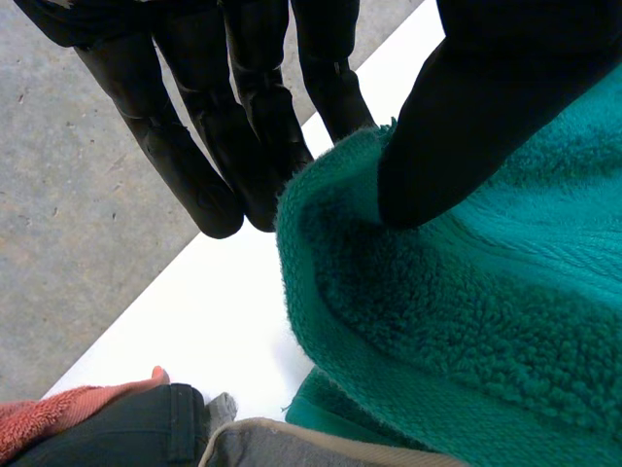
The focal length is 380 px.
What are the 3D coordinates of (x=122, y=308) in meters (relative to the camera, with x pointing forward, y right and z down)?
(0.530, -0.264, 0.101)

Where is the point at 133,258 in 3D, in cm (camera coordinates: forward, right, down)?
(52.5, -24.6, 3.0)

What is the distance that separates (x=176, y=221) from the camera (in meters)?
0.544

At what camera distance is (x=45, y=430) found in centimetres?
21.2

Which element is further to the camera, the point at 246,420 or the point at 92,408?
the point at 92,408

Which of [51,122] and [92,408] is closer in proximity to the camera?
[92,408]

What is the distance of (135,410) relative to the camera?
0.740ft

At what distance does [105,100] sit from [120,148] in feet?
0.192

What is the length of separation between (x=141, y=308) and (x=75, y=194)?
0.167 meters

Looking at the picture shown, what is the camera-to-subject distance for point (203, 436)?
223 mm

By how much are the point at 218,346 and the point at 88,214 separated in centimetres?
27.7

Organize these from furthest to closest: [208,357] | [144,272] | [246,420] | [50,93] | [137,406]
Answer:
1. [144,272]
2. [50,93]
3. [208,357]
4. [137,406]
5. [246,420]

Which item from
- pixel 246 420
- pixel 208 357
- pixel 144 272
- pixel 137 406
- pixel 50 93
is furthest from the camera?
pixel 144 272

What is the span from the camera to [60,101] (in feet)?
1.453

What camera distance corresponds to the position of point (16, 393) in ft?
1.605

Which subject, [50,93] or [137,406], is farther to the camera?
[50,93]

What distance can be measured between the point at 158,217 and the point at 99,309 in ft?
0.488

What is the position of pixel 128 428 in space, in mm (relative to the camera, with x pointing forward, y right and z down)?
(211, -102, 107)

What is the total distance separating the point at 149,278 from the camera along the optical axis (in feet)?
1.772

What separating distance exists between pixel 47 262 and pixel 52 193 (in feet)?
0.288

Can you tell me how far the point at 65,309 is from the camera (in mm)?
496

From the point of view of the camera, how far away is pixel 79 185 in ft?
1.549
